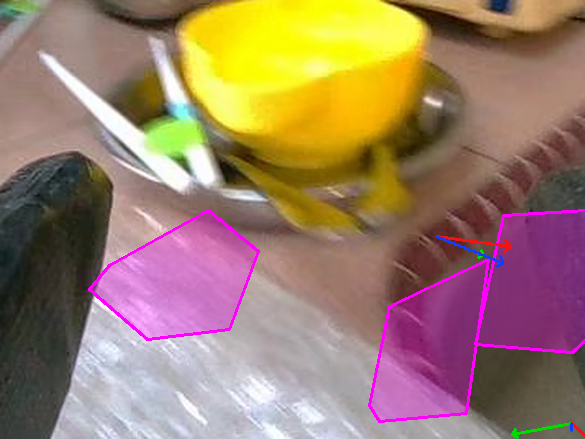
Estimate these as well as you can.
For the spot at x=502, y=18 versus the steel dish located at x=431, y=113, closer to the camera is the steel dish located at x=431, y=113.
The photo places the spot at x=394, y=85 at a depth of 259 mm.
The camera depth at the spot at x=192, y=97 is 271 mm.
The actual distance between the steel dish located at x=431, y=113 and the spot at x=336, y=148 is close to 49 mm.
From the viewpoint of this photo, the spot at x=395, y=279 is 235 mm away.
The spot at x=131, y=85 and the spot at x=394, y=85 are 123 mm apart.
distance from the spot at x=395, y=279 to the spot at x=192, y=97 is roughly 111 mm
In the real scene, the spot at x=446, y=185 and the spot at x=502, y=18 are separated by 143 mm, point to point.
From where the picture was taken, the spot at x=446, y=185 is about 280 mm away.
